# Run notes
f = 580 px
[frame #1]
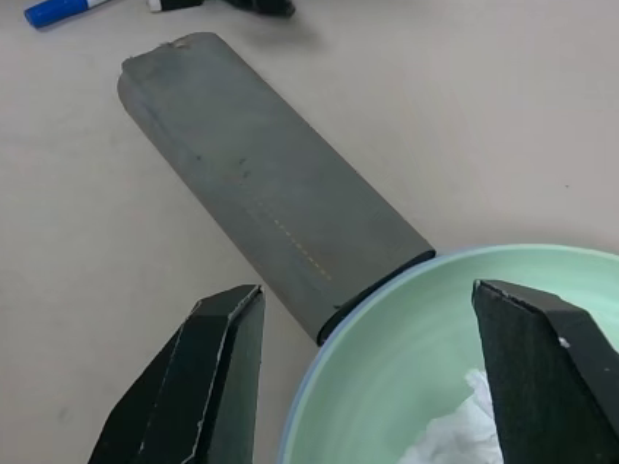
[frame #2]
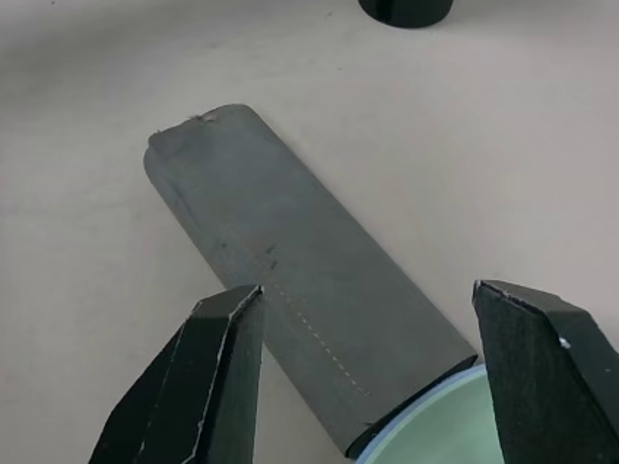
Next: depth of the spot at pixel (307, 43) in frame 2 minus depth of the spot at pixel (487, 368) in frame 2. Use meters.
0.162

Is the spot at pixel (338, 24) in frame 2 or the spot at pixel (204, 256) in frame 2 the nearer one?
spot at pixel (204, 256) in frame 2

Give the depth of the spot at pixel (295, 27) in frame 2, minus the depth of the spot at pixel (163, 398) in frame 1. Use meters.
0.210

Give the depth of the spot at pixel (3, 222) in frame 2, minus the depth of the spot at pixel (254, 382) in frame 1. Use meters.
0.107

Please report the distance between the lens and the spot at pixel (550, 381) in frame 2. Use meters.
0.069

